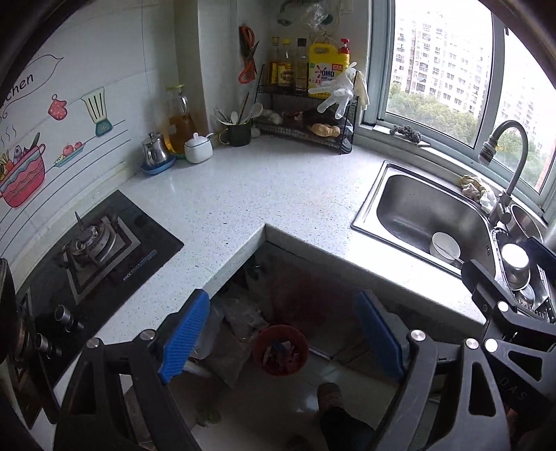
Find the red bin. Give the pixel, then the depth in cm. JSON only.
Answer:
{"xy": [280, 349], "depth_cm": 81.1}

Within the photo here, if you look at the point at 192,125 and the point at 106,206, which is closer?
the point at 106,206

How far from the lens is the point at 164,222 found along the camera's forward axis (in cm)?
42.0

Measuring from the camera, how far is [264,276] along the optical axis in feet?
1.917

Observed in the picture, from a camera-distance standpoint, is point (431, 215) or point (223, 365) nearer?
point (431, 215)

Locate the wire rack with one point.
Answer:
(310, 121)

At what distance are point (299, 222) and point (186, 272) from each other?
0.763ft

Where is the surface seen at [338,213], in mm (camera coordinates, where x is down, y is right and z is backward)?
(-40, 124, -437)

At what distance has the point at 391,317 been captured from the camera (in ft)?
0.261

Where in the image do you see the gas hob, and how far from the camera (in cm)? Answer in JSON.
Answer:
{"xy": [101, 246], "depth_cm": 33.2}

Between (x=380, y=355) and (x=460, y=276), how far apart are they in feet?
1.301

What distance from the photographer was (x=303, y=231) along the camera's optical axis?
39.9 cm

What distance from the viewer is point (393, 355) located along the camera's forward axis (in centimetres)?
6.1

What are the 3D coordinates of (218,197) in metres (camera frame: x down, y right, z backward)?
(-0.083, -0.148, -0.480)

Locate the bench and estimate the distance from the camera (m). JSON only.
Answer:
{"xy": [263, 187], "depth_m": 0.506}

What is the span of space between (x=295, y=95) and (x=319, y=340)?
36.43 inches

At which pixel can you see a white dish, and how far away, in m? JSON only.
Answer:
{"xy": [445, 244], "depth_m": 0.535}

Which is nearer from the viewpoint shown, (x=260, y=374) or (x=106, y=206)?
(x=106, y=206)

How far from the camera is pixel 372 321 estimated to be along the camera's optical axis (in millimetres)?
85

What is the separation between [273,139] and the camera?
0.739 m

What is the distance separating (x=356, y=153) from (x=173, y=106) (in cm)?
64.2

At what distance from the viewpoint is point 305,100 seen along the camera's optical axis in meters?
0.698
